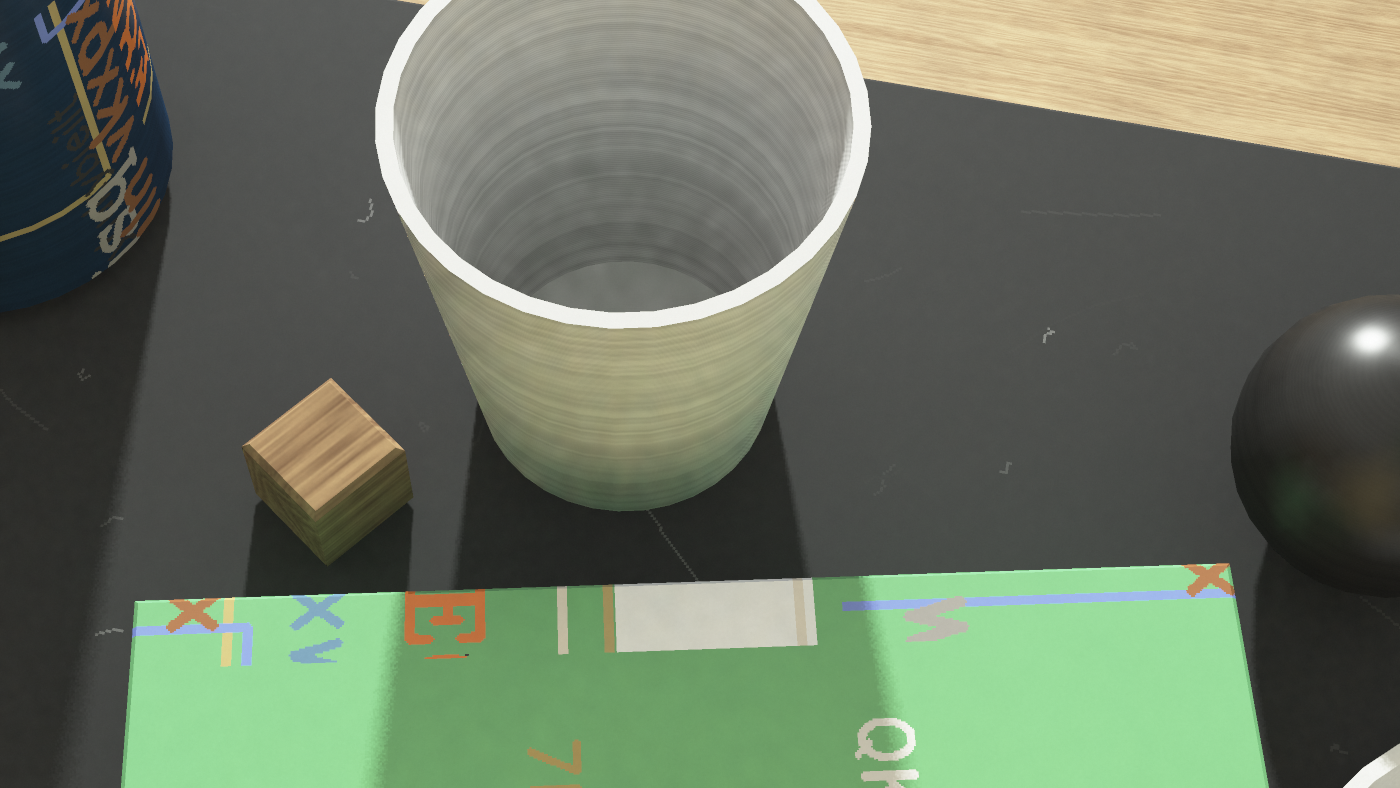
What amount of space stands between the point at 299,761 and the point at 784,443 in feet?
0.405

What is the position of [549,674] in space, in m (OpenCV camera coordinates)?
(-0.026, 0.049, 0.407)

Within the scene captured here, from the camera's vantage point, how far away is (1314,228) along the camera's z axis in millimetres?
500

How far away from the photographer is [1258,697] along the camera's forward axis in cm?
44.7

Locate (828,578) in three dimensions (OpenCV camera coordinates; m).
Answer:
(0.023, 0.033, 0.418)

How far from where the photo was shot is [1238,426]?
0.440 metres

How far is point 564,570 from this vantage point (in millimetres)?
457

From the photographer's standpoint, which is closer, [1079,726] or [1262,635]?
[1079,726]

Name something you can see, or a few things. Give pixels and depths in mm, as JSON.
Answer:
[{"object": "block", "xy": [328, 471], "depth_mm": 441}]

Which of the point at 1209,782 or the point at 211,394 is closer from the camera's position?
the point at 1209,782

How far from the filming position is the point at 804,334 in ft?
1.588

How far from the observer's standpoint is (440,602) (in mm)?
414

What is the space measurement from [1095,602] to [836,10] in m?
1.174

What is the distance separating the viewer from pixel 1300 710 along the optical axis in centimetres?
44.6

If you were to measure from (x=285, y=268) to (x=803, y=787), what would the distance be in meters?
0.166

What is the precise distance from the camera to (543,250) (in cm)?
47.6

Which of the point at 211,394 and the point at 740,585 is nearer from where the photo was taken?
the point at 740,585

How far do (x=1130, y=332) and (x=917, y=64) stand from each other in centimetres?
106.8
